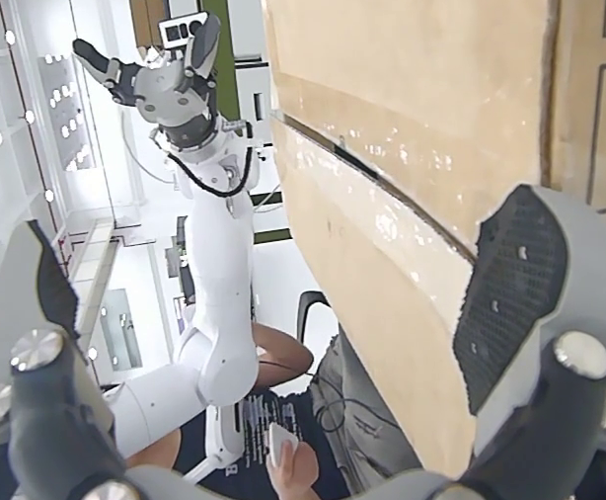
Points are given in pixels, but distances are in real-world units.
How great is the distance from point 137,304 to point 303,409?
5962mm

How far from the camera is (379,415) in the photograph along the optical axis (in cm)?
86.9

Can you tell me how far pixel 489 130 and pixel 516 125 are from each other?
11mm

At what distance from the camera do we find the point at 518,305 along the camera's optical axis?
0.283 ft

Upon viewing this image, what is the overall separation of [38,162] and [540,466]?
780.9cm

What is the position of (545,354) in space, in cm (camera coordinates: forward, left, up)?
(7.6, -3.9, -1.7)

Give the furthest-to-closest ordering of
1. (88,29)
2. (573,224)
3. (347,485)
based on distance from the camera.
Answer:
(88,29) > (347,485) > (573,224)

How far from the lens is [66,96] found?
20.933 ft

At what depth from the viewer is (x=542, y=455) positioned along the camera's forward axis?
6.7 cm

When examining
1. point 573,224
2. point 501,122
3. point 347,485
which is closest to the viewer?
point 573,224

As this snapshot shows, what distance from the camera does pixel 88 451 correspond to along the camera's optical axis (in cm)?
6.9

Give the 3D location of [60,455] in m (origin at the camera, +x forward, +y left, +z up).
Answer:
(0.067, 0.034, -0.028)

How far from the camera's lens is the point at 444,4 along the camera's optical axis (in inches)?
4.60

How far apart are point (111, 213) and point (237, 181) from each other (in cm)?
680.7

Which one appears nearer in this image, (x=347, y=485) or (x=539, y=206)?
(x=539, y=206)

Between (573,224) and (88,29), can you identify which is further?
(88,29)

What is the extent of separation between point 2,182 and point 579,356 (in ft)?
23.84

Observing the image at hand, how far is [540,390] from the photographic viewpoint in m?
0.07

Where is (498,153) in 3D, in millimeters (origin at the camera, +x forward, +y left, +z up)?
(110, -47, 23)

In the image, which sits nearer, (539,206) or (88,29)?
(539,206)

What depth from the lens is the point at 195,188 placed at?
0.55 m

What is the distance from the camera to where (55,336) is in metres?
0.08

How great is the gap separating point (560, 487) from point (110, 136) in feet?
23.33
